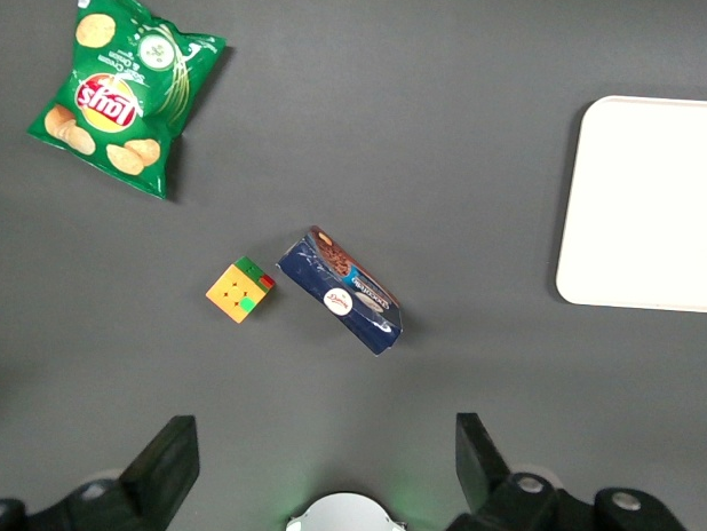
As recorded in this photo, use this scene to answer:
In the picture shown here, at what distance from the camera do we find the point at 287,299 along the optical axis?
1.841 feet

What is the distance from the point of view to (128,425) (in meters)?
0.61

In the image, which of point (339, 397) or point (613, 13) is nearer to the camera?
point (613, 13)

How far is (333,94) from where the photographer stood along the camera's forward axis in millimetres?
483

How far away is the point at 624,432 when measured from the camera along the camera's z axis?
0.58 m

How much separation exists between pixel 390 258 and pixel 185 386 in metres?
0.33

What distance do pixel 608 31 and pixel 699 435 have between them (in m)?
0.52

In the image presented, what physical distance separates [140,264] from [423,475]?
1.560 feet

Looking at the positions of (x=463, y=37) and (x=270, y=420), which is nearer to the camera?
(x=463, y=37)

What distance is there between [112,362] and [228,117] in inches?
13.97

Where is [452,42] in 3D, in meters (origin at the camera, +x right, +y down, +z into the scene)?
(0.103, -0.231, 0.462)

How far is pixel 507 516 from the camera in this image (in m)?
0.09

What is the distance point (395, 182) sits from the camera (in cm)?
50.5

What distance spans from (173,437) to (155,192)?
43.6 cm

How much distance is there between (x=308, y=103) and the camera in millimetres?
487

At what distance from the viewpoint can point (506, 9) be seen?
0.45 m

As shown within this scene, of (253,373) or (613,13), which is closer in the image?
(613,13)

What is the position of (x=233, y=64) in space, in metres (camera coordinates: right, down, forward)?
(-0.129, -0.217, 0.482)

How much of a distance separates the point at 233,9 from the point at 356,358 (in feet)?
1.40

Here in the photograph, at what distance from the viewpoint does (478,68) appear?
18.38 inches

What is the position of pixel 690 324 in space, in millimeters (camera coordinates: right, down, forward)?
(423, 74, 551)
